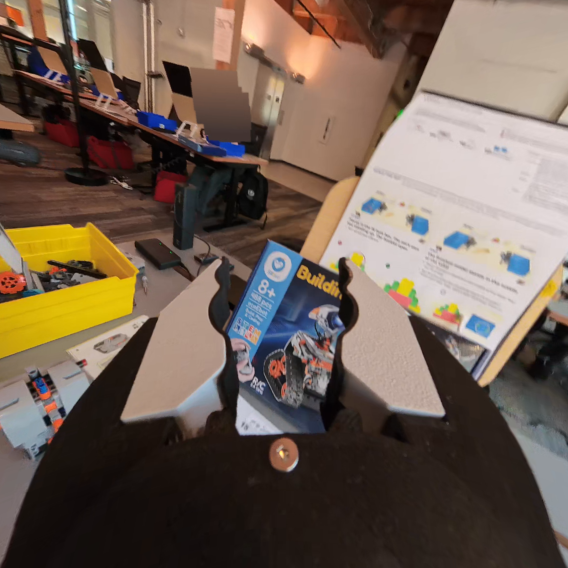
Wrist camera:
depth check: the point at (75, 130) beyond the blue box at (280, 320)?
Yes.
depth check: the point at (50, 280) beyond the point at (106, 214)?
No.
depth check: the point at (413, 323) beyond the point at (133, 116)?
No.
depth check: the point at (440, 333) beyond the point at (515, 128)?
No.
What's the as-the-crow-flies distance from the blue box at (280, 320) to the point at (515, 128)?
Approx. 460 mm.
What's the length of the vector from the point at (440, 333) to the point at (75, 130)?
Approx. 4871 mm.
